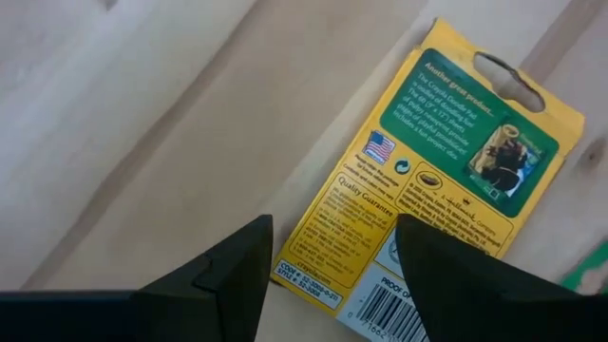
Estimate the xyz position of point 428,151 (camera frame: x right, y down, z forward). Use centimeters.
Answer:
(4.3, -0.8, 10.8)

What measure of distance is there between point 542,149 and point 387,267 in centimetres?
7.2

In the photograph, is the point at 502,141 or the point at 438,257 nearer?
the point at 438,257

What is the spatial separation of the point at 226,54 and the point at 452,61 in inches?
3.15

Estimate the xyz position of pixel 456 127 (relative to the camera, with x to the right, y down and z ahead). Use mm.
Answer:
(53, -16, 109)

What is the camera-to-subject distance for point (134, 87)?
104 millimetres

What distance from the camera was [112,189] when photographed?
0.104 meters

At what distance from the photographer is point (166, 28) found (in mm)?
104

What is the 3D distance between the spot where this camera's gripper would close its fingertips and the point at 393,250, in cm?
2.3

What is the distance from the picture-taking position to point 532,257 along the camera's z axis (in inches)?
4.58

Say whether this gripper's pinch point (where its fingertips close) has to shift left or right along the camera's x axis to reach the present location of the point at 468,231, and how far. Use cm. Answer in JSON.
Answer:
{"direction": "right", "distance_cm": 4.8}

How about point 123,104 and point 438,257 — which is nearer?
point 438,257

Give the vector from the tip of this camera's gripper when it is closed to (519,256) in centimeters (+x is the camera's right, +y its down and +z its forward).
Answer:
(7.1, 1.3, 0.6)

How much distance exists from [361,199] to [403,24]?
0.065 metres

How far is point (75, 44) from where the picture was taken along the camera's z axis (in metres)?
0.102

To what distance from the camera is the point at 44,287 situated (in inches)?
4.09

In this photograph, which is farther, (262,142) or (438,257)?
(262,142)

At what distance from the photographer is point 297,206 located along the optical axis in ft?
0.359

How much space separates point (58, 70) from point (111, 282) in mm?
74

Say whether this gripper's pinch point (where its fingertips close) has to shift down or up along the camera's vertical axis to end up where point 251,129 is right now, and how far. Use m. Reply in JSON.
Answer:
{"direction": "up", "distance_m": 0.034}

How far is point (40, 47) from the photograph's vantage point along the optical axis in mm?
101

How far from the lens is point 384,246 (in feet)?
0.359

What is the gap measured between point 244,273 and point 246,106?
5.8cm

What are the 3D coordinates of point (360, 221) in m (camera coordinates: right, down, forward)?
(0.019, 0.017, 0.109)

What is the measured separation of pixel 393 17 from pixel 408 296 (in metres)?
0.101
